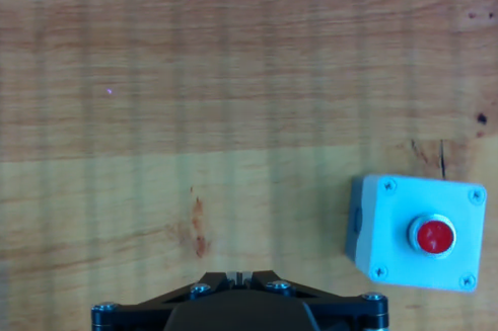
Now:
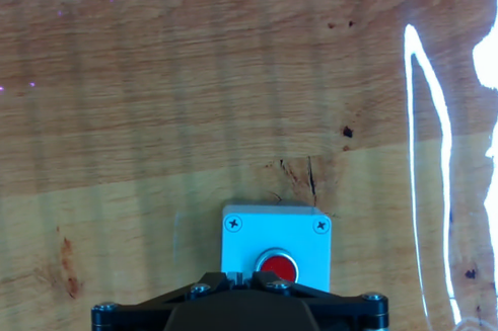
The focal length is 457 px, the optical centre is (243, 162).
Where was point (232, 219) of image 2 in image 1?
[387, 182]
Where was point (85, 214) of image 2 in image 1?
[218, 177]
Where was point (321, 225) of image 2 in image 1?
[475, 196]
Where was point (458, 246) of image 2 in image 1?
out of view
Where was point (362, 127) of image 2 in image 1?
[497, 115]
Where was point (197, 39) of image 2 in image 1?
[339, 20]
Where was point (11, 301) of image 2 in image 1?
[140, 255]
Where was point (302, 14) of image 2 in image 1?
[444, 2]
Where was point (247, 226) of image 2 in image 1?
[402, 190]
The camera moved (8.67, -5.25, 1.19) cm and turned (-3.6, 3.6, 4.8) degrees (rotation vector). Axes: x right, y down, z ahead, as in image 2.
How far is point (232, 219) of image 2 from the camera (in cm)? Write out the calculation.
Match in image 1: (387, 182)
Lens distortion: small
Without the rotation = (387, 182) rotated by (3.6, -3.6, -4.8) degrees = (356, 142)
Shift in x = 356 − 232 = 124 px
Pixels from centre = 356 − 243 = 113 px
Depth = (focal length × move right − pixels from centre × move ahead) ÷ shift = (457 × 8.67 − 113 × 1.19) ÷ 124 = (3962.19 − 134.47) ÷ 124 = 3827.72 ÷ 124 = 30.9 cm
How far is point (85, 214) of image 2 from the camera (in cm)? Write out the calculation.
Match in image 1: (218, 177)
Lens distortion: small
Without the rotation = (218, 177) rotated by (3.6, -3.6, -4.8) degrees = (189, 152)
Shift in x = 189 − 85 = 104 px
Pixels from centre = 189 − 243 = -54 px
Depth = (focal length × move right − pixels from centre × move ahead) ÷ shift = (457 × 8.67 − (-54) × 1.19) ÷ 104 = (3962.19 − (-64.26)) ÷ 104 = 4026.45 ÷ 104 = 38.7 cm
